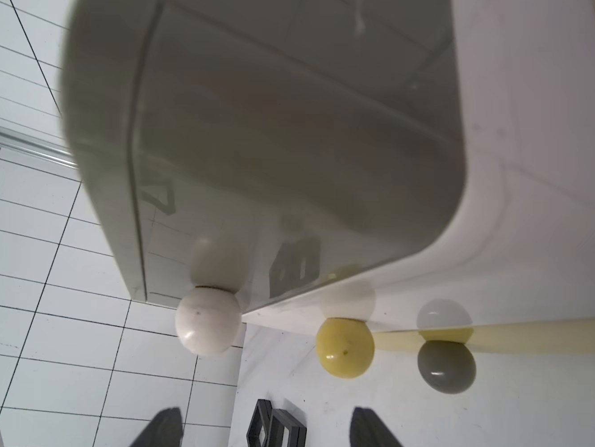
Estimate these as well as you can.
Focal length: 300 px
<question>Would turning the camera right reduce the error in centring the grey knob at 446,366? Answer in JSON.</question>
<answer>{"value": "yes"}</answer>
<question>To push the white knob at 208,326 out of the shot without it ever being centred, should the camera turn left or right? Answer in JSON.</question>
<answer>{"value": "right"}</answer>
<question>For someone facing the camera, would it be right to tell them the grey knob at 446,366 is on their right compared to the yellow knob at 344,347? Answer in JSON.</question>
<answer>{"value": "no"}</answer>
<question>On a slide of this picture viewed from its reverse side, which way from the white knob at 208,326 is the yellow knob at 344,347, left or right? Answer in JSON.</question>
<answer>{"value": "left"}</answer>
